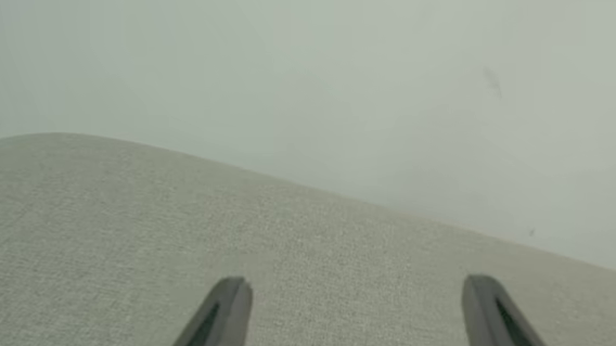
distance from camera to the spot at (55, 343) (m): 0.235
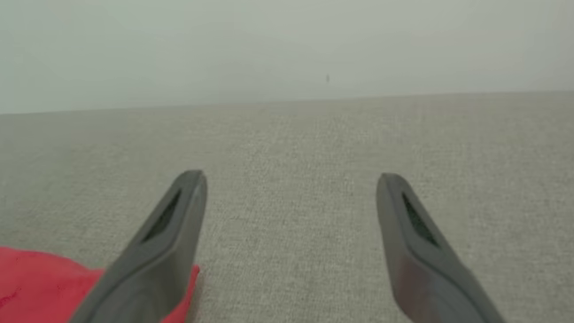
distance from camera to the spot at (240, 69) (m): 0.719
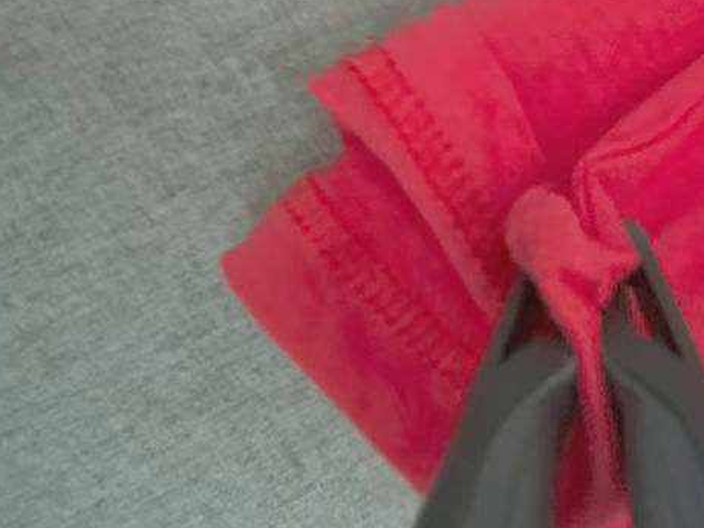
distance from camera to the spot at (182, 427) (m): 0.138
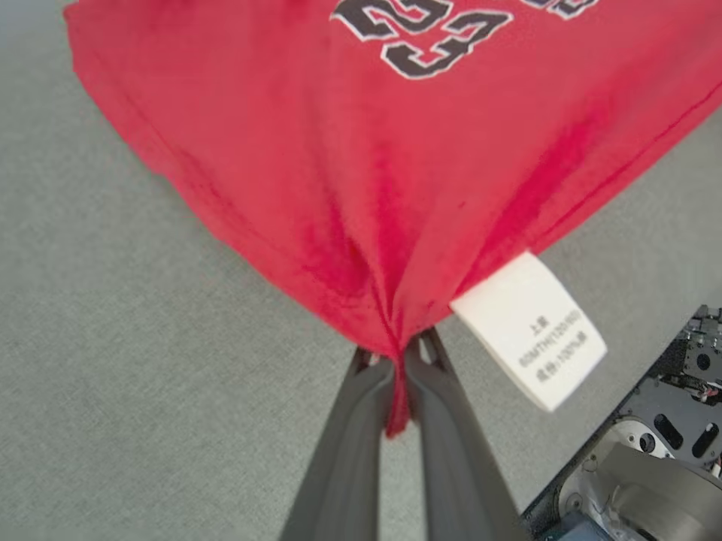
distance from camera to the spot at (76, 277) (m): 0.223
